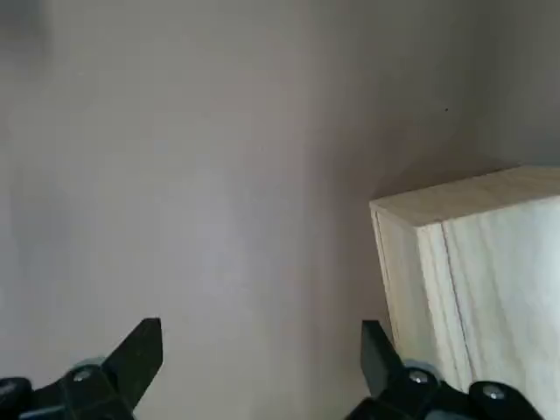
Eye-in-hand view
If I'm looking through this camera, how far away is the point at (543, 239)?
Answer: Somewhere near 352 mm.
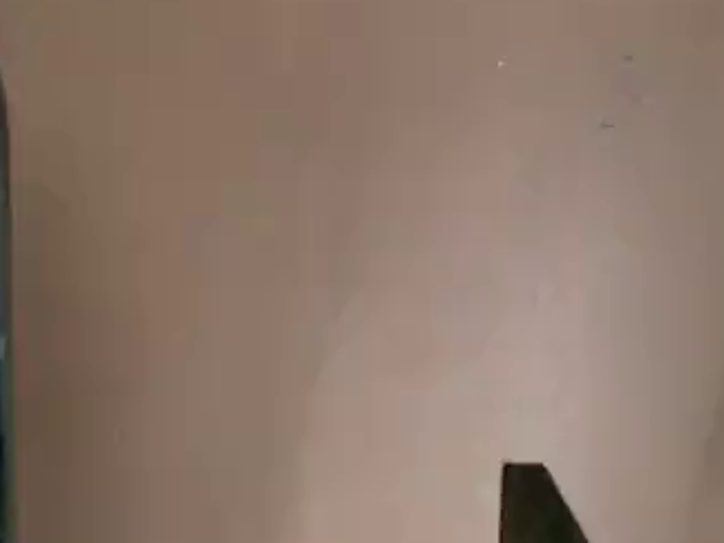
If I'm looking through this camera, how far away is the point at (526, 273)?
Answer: Somewhere near 353 mm.
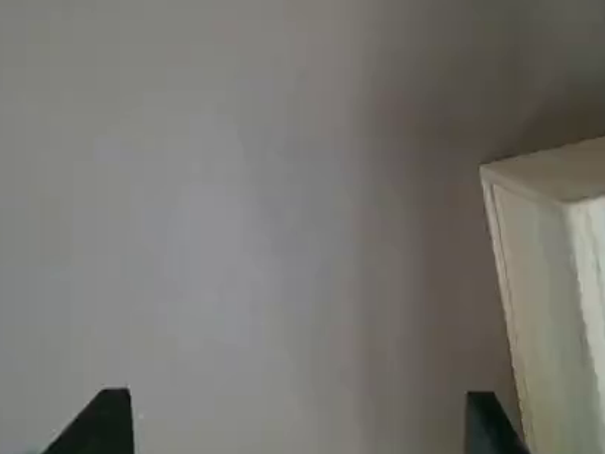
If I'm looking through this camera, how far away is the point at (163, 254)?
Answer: Somewhere near 579 mm.
